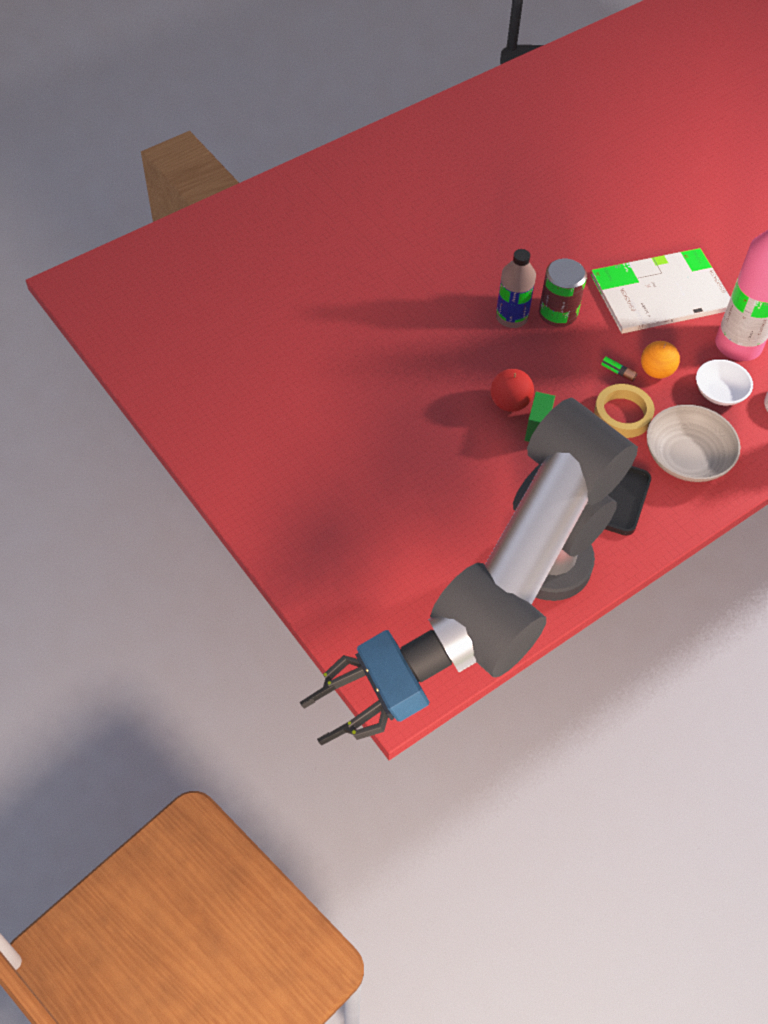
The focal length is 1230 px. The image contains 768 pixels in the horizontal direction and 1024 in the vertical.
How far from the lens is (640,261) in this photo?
2.374m

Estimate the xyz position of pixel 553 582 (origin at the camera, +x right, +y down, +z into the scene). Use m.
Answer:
(0.268, 0.112, 1.941)

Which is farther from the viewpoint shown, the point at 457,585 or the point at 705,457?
the point at 705,457

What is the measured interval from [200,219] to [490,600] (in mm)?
1184

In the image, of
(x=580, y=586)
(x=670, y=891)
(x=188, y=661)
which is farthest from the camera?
(x=188, y=661)

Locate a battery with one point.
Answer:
[619,368]

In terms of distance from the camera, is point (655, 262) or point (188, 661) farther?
point (188, 661)

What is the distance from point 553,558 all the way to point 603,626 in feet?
3.925

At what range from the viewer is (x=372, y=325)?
2281mm

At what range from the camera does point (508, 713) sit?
8.839 ft

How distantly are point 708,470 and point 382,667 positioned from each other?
784 mm

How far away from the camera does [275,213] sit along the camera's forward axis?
8.005 ft

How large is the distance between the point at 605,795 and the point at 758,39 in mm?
1733

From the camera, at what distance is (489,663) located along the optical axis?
1.604 m

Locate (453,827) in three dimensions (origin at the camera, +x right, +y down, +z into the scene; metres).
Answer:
(0.144, 0.655, 2.548)

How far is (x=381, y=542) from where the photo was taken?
201.6cm

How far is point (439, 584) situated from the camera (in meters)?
1.974

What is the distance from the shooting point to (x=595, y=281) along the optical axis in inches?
92.80

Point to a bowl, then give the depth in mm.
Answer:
[693, 443], 2142 mm
